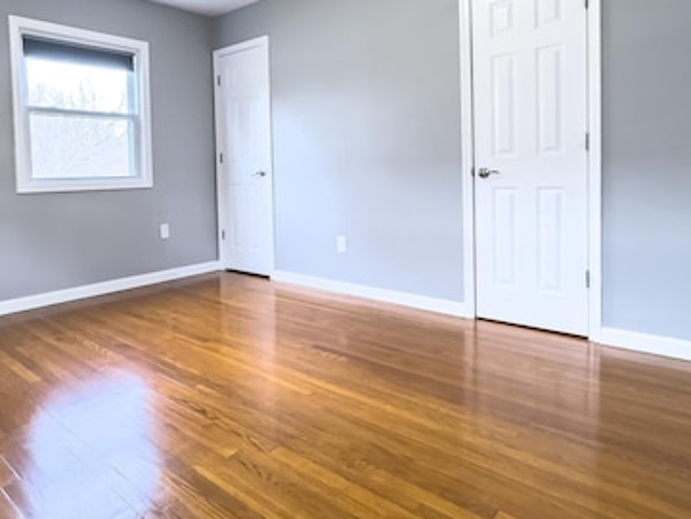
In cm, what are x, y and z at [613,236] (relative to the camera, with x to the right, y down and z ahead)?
(139, -15, 284)

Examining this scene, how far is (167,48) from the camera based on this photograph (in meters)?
4.01

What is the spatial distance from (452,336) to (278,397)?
4.13 feet

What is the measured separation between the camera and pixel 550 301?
10.1 ft

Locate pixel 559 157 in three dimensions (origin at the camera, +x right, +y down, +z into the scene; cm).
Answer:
(118, -60, 291)

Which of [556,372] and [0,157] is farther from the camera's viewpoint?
[0,157]

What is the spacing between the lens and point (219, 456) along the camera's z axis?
5.62 feet

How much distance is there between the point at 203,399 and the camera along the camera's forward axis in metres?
2.11

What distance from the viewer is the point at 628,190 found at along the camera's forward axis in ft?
9.06

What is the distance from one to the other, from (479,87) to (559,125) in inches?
20.6

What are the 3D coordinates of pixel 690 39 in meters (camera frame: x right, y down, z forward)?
(1.62, -1.08, 2.48)

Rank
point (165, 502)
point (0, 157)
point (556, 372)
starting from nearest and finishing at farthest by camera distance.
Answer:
point (165, 502) < point (556, 372) < point (0, 157)

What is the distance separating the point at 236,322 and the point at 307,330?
478mm

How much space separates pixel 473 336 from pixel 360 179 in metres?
1.39

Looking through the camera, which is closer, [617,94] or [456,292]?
[617,94]

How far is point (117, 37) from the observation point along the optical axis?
3.59 meters

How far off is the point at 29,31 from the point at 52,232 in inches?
59.3

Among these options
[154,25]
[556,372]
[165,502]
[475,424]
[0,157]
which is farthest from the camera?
[154,25]

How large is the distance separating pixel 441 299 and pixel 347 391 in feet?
4.58

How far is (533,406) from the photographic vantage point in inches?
86.1

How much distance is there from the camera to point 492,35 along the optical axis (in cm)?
297

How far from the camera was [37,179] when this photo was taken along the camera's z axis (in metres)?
3.28

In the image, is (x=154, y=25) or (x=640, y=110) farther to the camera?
(x=154, y=25)
